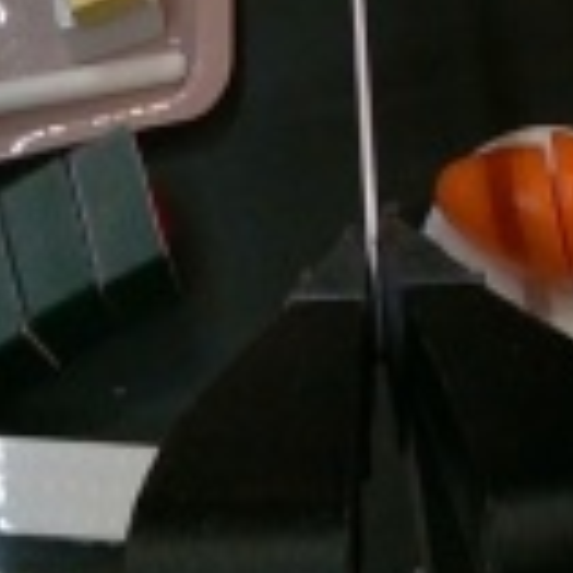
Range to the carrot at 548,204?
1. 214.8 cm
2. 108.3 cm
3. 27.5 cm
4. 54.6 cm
3. 27.5 cm
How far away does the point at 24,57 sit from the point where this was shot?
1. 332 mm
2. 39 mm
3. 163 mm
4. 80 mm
1. 332 mm
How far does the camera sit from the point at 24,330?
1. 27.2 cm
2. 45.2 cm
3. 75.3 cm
1. 27.2 cm
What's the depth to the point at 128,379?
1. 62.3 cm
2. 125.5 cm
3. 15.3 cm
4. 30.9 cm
4. 30.9 cm
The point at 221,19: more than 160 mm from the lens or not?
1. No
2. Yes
2. Yes
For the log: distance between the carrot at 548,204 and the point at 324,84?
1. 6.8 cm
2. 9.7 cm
2. 9.7 cm
